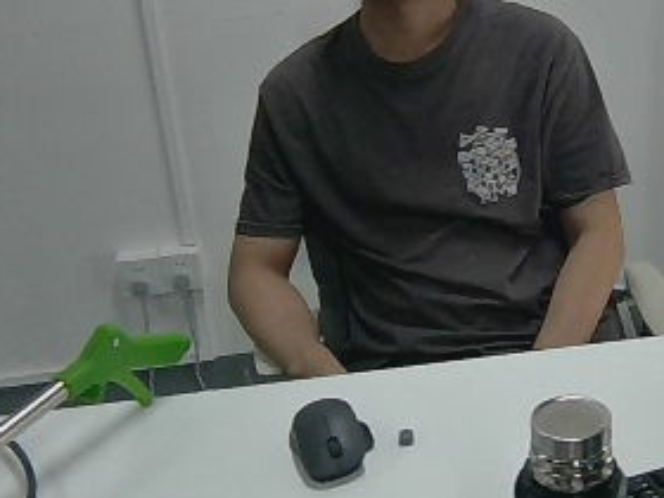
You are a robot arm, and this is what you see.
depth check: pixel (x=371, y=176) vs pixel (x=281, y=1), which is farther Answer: pixel (x=281, y=1)
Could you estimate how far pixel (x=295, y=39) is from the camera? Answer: roughly 7.4 ft
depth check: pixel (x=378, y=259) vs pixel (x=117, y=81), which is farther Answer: pixel (x=117, y=81)
